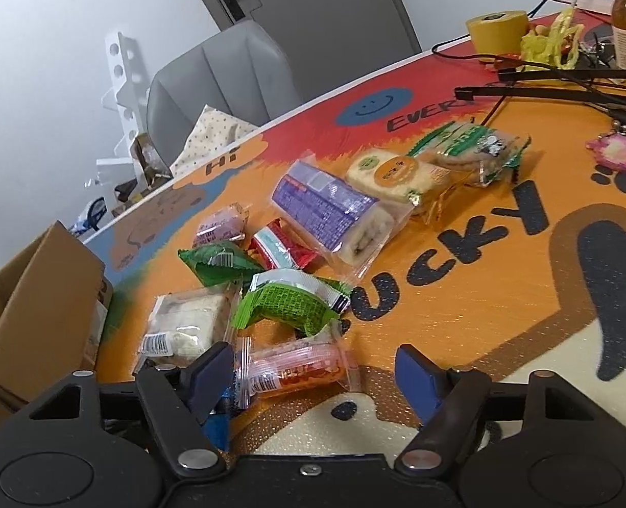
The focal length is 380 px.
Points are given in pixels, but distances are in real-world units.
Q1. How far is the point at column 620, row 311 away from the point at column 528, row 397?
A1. 11.0 centimetres

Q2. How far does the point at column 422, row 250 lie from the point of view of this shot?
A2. 22.3 centimetres

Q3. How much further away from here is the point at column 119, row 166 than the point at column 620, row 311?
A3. 152.9 centimetres

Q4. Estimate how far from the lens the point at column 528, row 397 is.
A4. 7.5 centimetres

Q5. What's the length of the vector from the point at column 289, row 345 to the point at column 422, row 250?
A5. 9.7 centimetres

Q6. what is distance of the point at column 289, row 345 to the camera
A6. 19.0 centimetres

